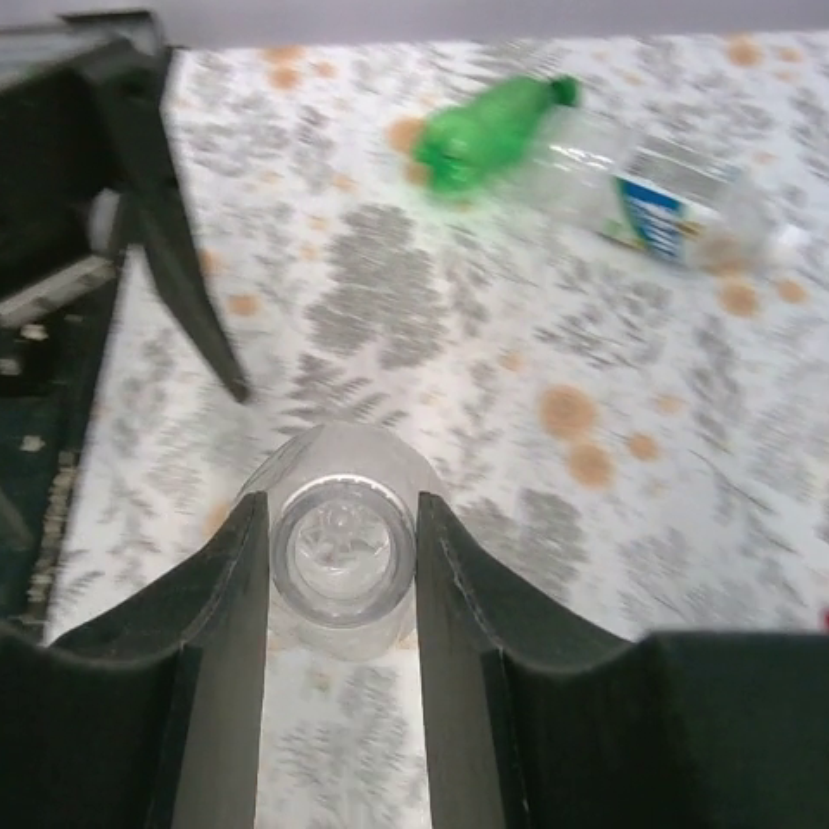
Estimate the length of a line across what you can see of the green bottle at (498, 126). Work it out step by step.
True size ≈ 5.9 cm
Edge pixels: (480, 92), (518, 162)
Size in pixels = sqrt((518 - 480)^2 + (162 - 92)^2) = 80 px
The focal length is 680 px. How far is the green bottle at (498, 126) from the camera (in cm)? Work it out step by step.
Distance = focal length * true size / size in pixels = 680 * 5.9 / 80 = 50.2 cm
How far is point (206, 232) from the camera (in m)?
0.555
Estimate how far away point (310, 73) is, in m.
0.621
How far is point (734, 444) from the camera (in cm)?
44.8
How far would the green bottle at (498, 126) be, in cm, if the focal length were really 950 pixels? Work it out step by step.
Distance = focal length * true size / size in pixels = 950 * 5.9 / 80 = 70.1 cm
